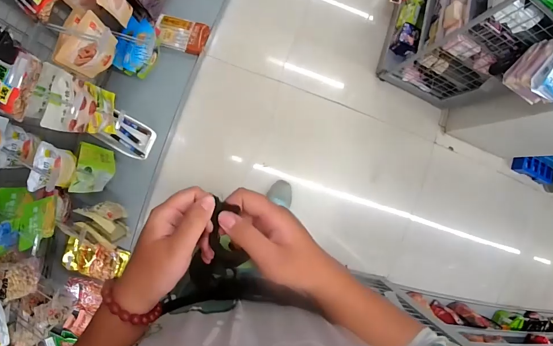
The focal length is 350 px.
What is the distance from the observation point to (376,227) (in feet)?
5.200

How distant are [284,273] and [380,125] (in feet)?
4.406

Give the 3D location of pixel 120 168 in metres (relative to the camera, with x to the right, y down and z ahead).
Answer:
(-0.629, -0.006, 1.318)

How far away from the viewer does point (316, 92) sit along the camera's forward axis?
1.499 meters

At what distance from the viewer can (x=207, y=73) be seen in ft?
4.692

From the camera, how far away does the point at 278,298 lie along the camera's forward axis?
1.303 feet

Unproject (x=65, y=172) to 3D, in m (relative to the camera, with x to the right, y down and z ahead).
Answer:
(-0.592, 0.012, 0.857)

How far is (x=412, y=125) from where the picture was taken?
5.093 ft

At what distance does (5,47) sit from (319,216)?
1351 millimetres

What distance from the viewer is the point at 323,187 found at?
157.3cm

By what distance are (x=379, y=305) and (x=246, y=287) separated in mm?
157

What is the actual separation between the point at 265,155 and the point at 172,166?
1.325ft

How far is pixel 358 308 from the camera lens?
34.9cm

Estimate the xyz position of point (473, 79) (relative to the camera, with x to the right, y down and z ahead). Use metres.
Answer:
(0.819, -0.361, 1.240)

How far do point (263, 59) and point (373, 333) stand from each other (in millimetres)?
1297

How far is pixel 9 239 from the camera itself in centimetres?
63.6

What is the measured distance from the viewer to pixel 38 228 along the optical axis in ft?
2.621
